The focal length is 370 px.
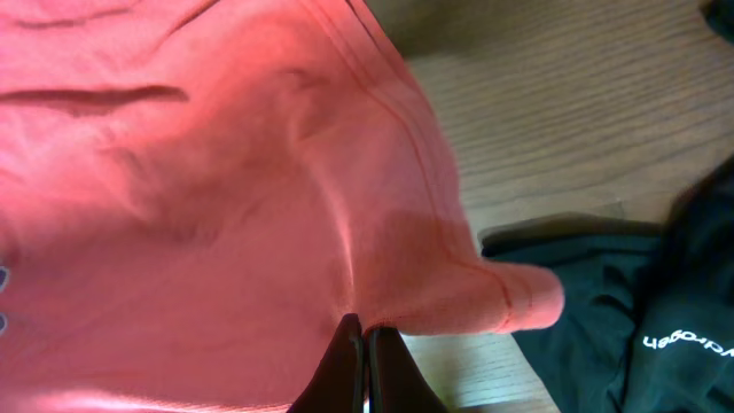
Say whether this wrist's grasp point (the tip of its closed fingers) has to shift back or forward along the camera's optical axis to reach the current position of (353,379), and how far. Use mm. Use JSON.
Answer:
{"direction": "back", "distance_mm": 32}

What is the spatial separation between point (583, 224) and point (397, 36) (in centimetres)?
16.8

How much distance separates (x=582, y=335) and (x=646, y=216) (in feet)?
0.30

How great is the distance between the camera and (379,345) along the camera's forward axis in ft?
0.24

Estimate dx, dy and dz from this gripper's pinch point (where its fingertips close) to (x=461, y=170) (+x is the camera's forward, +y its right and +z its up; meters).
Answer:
(0.140, 0.062, 0.057)

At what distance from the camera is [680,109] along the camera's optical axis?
212mm

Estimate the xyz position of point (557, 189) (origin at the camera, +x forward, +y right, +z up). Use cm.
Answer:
(23.5, 12.3, 1.0)

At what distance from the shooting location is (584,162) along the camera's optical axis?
22.7 centimetres

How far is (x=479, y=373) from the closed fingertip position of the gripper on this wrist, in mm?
244

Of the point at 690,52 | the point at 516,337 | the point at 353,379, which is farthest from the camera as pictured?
the point at 516,337

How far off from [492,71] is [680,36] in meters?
0.10

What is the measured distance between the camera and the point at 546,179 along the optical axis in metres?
0.23

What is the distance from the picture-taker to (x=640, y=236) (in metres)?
0.24

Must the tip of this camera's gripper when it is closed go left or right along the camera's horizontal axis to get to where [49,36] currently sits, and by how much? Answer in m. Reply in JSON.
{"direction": "left", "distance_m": 0.181}

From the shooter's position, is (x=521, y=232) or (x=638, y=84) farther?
(x=521, y=232)

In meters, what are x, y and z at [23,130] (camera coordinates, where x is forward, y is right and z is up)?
(0.234, -0.216, 0.047)

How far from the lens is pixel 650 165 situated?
0.739 ft

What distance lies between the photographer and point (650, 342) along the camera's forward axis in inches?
9.50

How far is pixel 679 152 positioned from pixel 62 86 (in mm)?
375

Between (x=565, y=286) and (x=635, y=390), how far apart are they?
103 millimetres

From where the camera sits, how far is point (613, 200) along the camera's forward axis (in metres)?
0.23

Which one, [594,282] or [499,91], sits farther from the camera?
[594,282]

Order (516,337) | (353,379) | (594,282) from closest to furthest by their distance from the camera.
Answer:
1. (353,379)
2. (594,282)
3. (516,337)

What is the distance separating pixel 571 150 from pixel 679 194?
0.250 ft

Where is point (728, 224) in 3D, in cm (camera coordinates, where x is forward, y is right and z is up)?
(21.4, 21.2, -1.1)

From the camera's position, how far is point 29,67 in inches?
8.69

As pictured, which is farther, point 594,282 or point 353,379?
point 594,282
